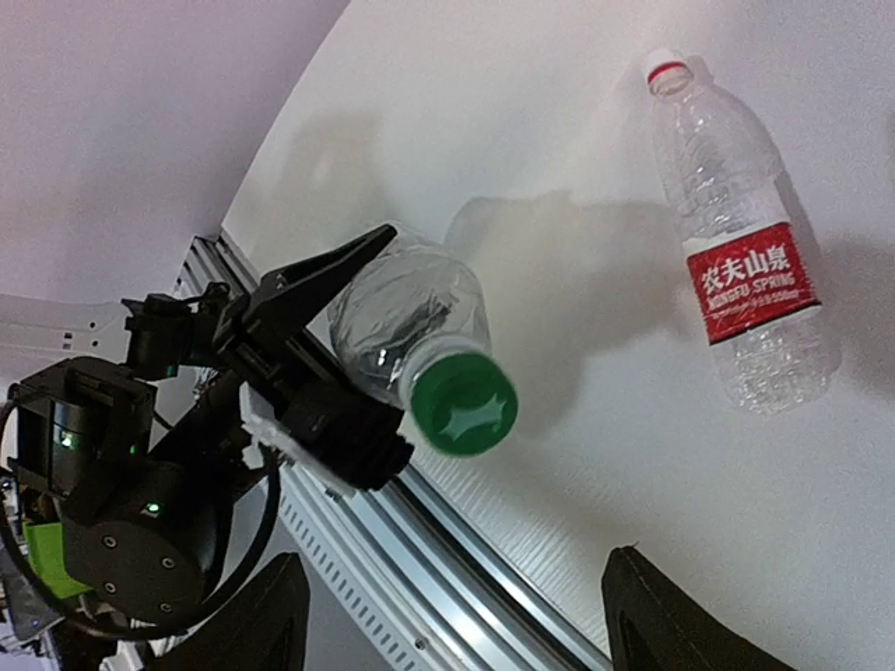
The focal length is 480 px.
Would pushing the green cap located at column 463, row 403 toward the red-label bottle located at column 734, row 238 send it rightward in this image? yes
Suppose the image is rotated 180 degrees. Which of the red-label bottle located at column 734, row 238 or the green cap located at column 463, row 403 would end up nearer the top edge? the green cap
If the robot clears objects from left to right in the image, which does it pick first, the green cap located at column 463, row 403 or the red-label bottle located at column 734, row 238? the green cap
